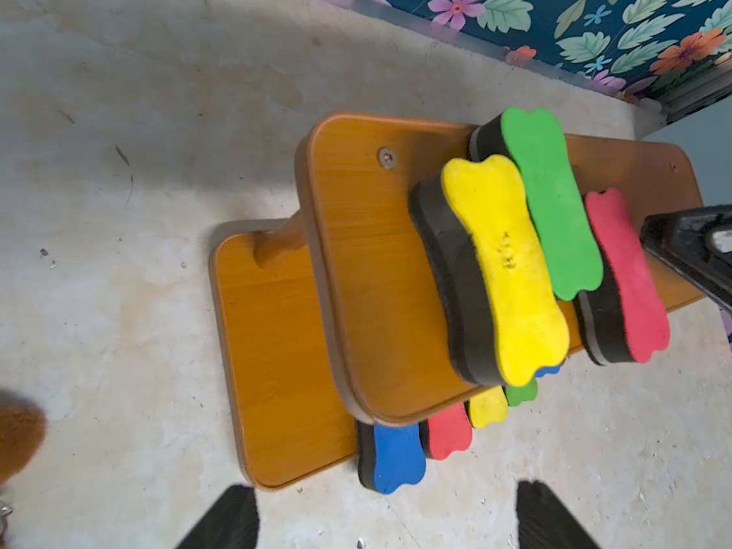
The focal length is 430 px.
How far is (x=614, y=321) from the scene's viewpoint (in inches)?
6.96

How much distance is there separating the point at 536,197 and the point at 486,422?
189 millimetres

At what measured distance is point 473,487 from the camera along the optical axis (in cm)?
32.1

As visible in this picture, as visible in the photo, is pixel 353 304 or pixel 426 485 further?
pixel 426 485

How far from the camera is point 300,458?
0.826 feet

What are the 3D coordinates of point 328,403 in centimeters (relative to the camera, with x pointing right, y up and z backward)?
(-2.2, -7.3, -26.7)

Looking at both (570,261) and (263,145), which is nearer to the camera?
(570,261)

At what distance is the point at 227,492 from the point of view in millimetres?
82

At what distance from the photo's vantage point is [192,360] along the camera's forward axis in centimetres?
24.3

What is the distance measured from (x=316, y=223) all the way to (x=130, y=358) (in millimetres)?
150

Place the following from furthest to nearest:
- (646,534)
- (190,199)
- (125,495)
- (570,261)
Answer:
(646,534) > (190,199) > (125,495) > (570,261)

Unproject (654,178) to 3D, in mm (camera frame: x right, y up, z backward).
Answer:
(180, 56, -255)

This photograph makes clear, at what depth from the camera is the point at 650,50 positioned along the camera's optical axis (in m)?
0.541

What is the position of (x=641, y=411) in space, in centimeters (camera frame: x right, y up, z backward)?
(30.1, -14.0, -45.7)

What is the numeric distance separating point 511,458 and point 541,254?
0.823ft

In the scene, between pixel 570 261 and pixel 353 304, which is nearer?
pixel 353 304

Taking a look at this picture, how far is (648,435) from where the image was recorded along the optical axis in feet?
1.492

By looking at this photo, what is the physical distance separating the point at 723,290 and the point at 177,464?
0.859ft

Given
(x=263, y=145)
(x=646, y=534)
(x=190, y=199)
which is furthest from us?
(x=646, y=534)

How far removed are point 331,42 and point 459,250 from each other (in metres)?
0.261

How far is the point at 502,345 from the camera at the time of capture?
134 mm

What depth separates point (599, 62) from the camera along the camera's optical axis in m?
0.548

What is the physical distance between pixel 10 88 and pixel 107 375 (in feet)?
0.472
